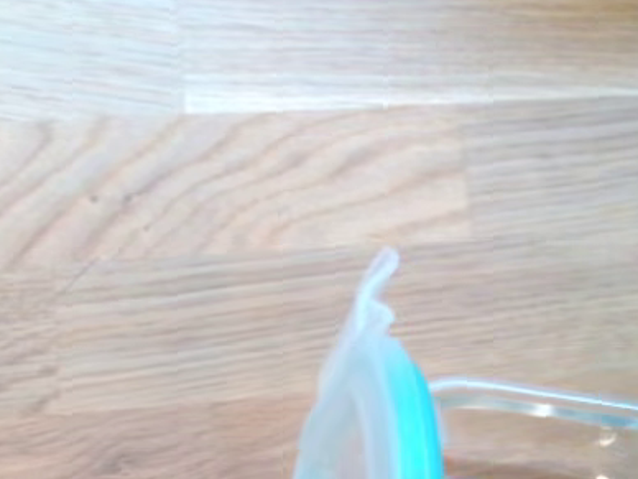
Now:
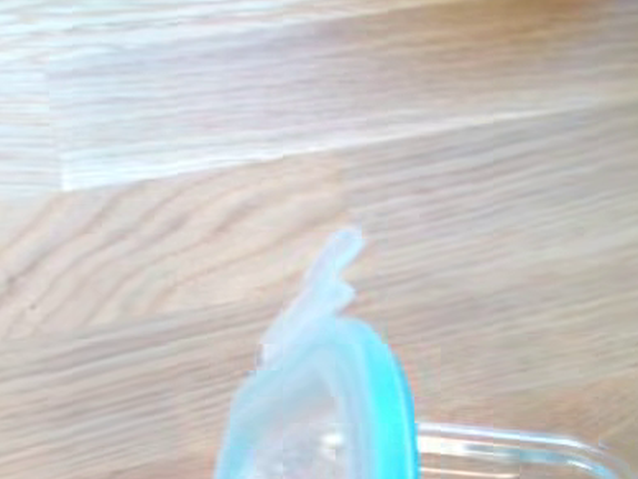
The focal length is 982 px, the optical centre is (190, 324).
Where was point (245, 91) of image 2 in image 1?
[376, 34]
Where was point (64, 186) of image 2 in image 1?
[186, 109]
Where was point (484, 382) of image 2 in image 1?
[581, 352]
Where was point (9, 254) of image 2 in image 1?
[128, 172]
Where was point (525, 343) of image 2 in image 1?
[624, 318]
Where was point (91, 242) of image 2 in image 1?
[210, 170]
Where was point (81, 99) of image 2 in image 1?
[211, 22]
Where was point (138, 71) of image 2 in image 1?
[271, 1]
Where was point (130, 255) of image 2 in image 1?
[248, 188]
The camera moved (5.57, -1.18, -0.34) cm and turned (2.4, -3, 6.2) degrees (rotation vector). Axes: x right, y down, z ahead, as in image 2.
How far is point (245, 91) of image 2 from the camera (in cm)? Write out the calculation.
In image 1: (376, 34)
Lens distortion: small
Without the rotation = (376, 34) rotated by (-2.4, 3, -6.2) degrees = (397, 54)
Shift in x = 397 - 245 = 152 px
Pixels from centre = 397 - 190 = 207 px
Depth = (focal length · move right - pixels from centre · move ahead) / shift = (982 · 5.57 - 207 · (-0.34)) / 152 = (5469.74 - (-70.38)) / 152 = 5540.12 / 152 = 36.4 cm
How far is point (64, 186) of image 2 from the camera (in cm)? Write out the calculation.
In image 1: (186, 109)
Lens distortion: small
Without the rotation = (186, 109) rotated by (-2.4, 3, -6.2) degrees = (216, 150)
Shift in x = 216 - 64 = 152 px
Pixels from centre = 216 - 190 = 26 px
Depth = (focal length · move right - pixels from centre · move ahead) / shift = (982 · 5.57 - 26 · (-0.34)) / 152 = (5469.74 - (-8.84)) / 152 = 5478.58 / 152 = 36.0 cm
